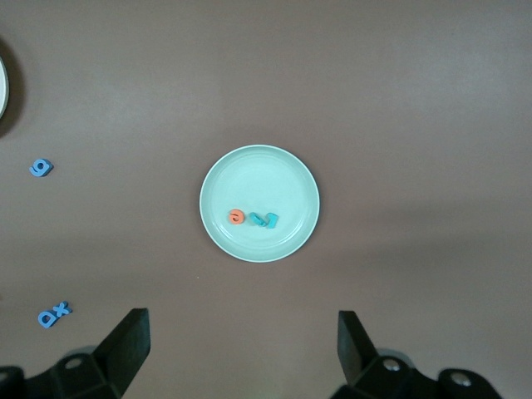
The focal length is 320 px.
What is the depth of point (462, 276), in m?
0.569
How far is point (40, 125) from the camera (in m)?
0.543
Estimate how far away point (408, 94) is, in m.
0.521
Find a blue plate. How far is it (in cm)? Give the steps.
Location: (263, 180)
Endpoints: (199, 203), (318, 203)
Size in the image = 318 - 199 = 119 px
True size: about 19.7 cm
Depth = focal length * true size / size in the image = 320 * 19.7 / 119 = 53.0 cm
